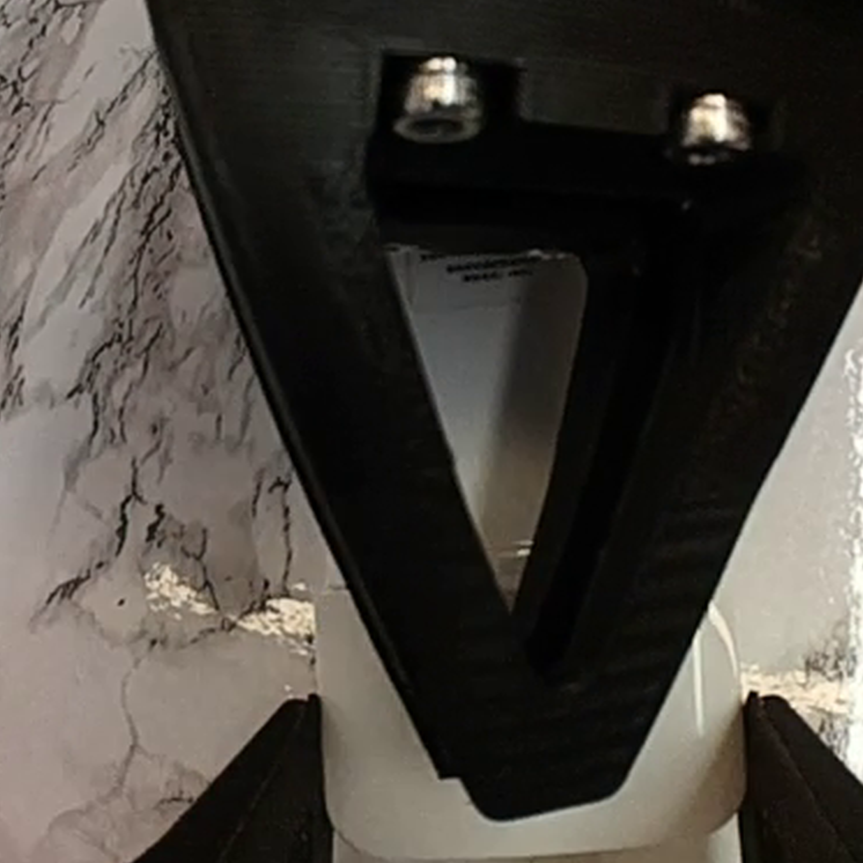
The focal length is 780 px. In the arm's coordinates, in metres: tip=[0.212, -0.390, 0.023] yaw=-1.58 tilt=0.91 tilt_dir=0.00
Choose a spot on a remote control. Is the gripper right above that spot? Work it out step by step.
Remote control: pixel (378, 794)
Spot straight below the gripper: (534, 741)
Error right in the picture ~ -0.020 m
Error up in the picture ~ -0.007 m
Picture right, in the arm's axes = (cos(yaw), sin(yaw)) = (cos(-1.58), sin(-1.58)) = (-0.009, -1.000)
Picture up, in the arm's axes = (-sin(yaw), cos(yaw)) = (1.000, -0.009)
Move = error right * picture right + error up * picture up = -0.020 * (-0.009, -1.000) + (-0.007) * (1.000, -0.009) = (-0.007, 0.020) m
Target = tip + move = (0.212, -0.390) + (-0.007, 0.020) = (0.205, -0.370) m
Distance to move = sqrt((-0.007)**2 + 0.020**2) = 0.021 m
Lined up (within 0.02 m)? 0.021 >= 0.02, so no
